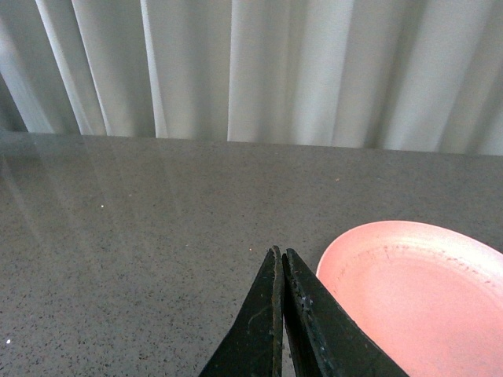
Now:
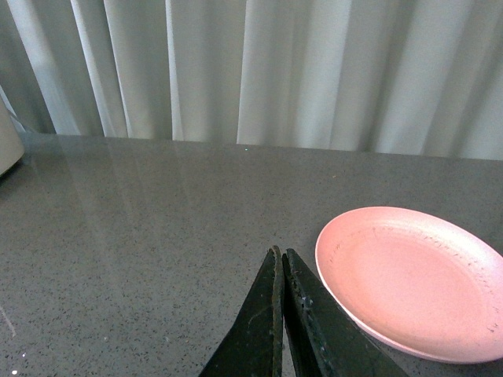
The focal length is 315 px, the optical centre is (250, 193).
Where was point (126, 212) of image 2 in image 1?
[96, 227]
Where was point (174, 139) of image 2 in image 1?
[158, 136]
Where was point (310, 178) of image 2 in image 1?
[310, 182]
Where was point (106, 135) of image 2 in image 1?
[82, 133]
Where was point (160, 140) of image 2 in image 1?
[142, 137]
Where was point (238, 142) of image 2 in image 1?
[229, 139]
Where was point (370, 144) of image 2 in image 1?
[378, 140]
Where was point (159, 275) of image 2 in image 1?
[125, 312]
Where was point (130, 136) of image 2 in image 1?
[108, 133]
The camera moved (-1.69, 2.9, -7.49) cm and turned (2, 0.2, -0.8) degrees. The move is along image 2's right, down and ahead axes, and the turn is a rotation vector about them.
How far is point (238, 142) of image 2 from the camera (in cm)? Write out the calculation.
In image 1: (229, 139)
Lens distortion: small
With the camera's turn undone = (229, 139) rotated by (-2, -0.2, 0.8) degrees = (229, 150)
Disparity in x = 229 - 238 = -9 px, too small to triangulate
Estimated depth ≈ 71.9 cm
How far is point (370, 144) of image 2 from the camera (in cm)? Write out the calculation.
In image 1: (378, 140)
Lens distortion: small
With the camera's turn undone = (378, 140) rotated by (-2, -0.2, 0.8) degrees = (377, 153)
Disparity in y = 153 - 144 = 9 px, too small to triangulate
Estimated depth ≈ 70.6 cm
